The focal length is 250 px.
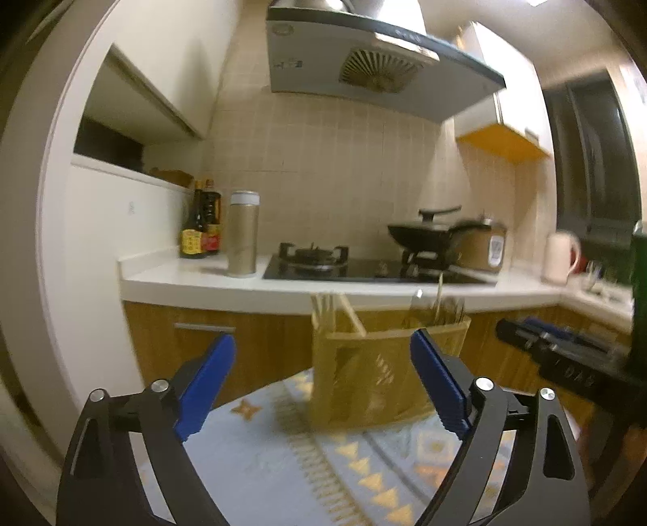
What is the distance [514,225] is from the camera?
122.3 centimetres

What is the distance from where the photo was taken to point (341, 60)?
0.70 metres

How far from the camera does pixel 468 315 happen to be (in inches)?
23.07

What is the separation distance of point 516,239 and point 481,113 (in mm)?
813

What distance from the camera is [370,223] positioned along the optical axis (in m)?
1.10

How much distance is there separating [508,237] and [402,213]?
2.595 ft

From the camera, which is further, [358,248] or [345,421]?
[358,248]

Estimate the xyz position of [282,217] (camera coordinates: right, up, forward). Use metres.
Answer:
(-0.174, 0.218, 1.038)

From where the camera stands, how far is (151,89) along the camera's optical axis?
41.3 cm

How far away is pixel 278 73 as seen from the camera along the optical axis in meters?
0.77

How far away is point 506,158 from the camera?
44.01 inches

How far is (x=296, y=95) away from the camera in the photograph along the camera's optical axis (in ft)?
3.09

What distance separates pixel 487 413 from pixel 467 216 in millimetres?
1363

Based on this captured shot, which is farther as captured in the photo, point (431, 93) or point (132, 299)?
point (431, 93)

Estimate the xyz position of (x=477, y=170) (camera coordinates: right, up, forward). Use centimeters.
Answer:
(86.9, 55.4, 112.8)

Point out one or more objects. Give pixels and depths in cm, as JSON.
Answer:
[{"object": "basket", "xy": [384, 364], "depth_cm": 24.1}]

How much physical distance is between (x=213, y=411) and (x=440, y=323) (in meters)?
0.33

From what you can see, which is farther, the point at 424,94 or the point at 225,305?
the point at 424,94
